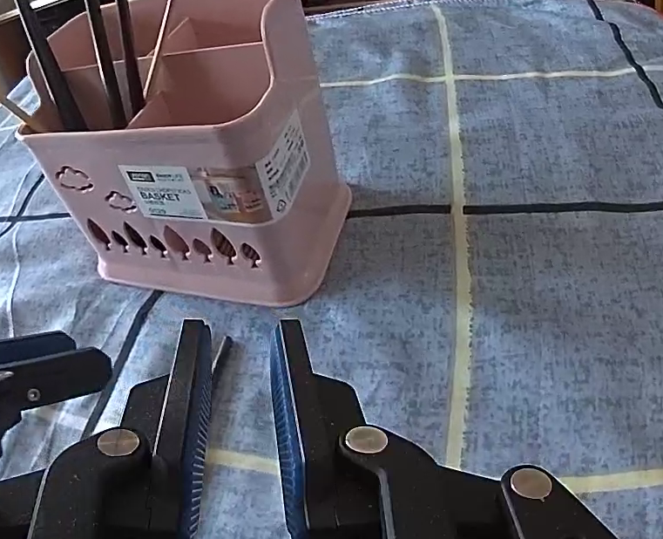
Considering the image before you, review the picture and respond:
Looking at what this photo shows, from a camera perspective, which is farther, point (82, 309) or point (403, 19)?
point (403, 19)

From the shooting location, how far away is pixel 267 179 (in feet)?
0.73

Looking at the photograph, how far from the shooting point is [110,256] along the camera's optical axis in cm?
29.7

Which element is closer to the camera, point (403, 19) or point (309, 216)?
point (309, 216)

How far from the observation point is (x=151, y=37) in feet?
0.89

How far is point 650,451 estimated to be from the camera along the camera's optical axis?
0.18m

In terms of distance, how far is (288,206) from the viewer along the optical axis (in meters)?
0.24

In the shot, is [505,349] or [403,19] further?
[403,19]

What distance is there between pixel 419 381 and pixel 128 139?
162 millimetres

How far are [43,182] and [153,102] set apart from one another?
21.3 centimetres

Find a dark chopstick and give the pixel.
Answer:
[217,359]

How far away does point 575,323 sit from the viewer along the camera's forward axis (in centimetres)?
22.6

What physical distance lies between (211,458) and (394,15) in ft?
1.41

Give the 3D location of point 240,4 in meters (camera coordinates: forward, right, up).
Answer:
(0.247, -0.044, 0.135)

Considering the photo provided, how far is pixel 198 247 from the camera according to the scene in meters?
0.27

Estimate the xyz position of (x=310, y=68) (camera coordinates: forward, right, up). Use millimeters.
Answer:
(249, -8, 97)

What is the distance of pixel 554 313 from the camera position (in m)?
0.23

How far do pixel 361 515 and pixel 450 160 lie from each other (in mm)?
272
